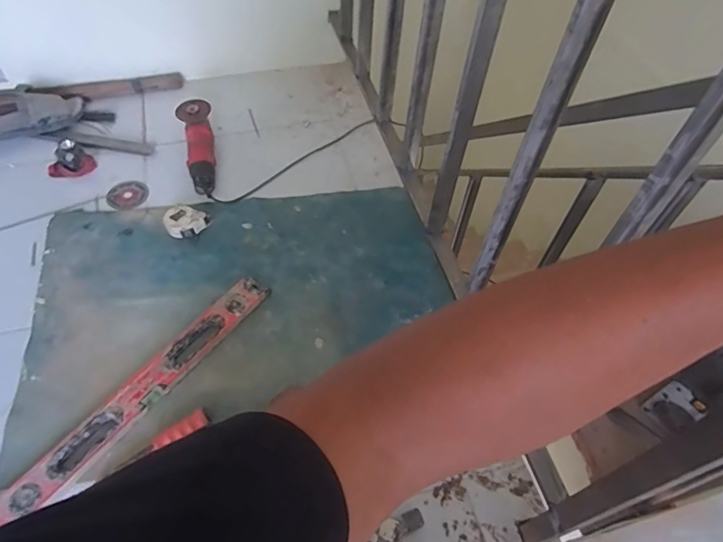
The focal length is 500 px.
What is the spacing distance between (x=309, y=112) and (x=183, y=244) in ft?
1.832

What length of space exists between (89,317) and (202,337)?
0.239 meters

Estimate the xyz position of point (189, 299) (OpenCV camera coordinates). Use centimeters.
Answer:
(-35.2, 5.8, 102.8)

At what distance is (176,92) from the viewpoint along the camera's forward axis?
4.769 feet

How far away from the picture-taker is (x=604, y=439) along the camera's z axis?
0.966 metres

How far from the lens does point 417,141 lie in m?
1.010

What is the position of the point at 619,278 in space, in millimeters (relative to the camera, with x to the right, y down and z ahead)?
(112, 3, 213)

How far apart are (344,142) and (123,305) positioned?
694 mm

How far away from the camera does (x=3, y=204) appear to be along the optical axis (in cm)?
116.0

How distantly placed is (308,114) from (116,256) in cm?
65.4

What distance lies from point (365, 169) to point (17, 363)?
33.96 inches

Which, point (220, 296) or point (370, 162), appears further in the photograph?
point (370, 162)

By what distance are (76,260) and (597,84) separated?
3.614 ft

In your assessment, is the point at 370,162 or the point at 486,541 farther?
the point at 370,162

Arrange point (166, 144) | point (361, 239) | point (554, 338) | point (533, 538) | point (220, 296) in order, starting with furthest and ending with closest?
point (166, 144) > point (361, 239) > point (220, 296) > point (533, 538) > point (554, 338)

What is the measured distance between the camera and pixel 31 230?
44.37 inches

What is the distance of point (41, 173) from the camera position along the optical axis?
1.227 m

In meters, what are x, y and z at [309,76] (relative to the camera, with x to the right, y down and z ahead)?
(-0.159, -0.599, 1.544)

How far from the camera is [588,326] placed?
0.686 feet

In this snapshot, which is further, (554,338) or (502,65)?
(502,65)

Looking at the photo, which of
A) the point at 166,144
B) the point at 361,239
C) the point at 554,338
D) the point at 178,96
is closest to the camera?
the point at 554,338

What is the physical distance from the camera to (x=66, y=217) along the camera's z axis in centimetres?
116.0

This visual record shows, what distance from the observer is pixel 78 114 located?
4.402ft
